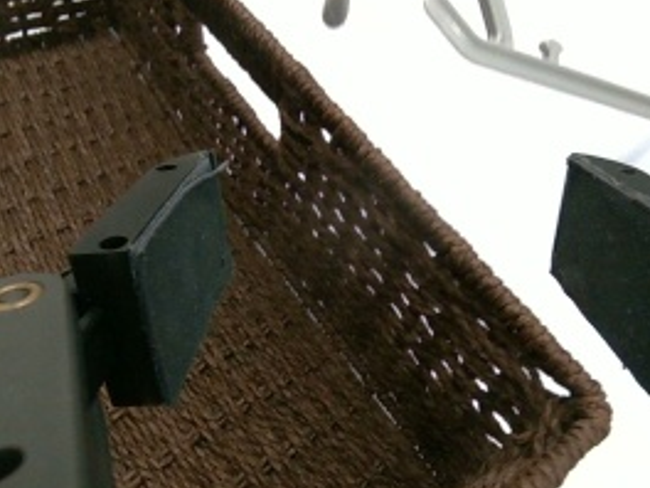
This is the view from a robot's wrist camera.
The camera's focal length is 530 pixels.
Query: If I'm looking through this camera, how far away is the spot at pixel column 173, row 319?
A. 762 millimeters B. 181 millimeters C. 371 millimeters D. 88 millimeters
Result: D. 88 millimeters
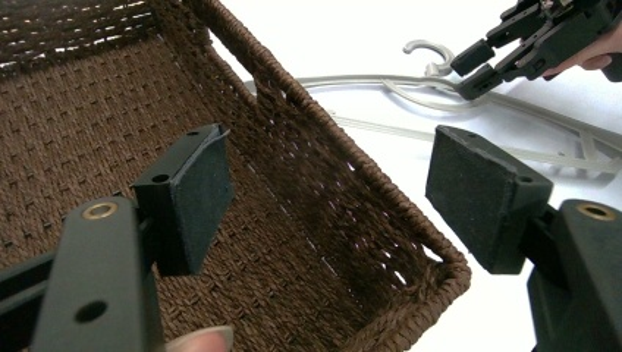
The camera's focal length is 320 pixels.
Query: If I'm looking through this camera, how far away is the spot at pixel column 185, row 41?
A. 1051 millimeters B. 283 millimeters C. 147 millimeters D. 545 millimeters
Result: B. 283 millimeters
